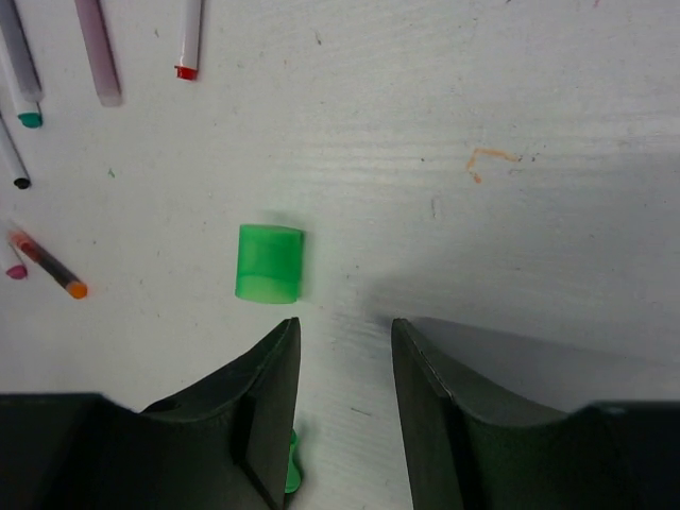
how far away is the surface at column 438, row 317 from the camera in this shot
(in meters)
0.146
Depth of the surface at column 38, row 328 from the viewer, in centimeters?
34.7
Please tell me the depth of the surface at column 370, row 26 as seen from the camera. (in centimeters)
14.6
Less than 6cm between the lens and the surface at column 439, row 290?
no
